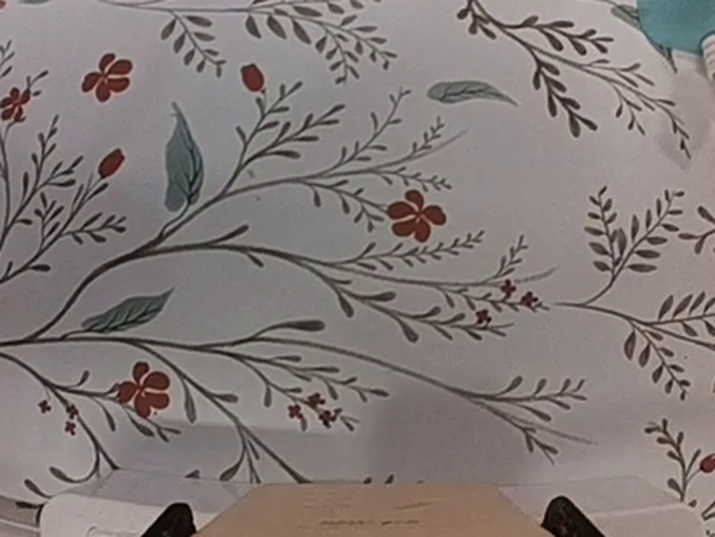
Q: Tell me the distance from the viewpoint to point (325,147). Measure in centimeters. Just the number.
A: 16.1
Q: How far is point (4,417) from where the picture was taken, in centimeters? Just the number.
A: 15.6
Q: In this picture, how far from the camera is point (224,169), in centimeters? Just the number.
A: 16.2
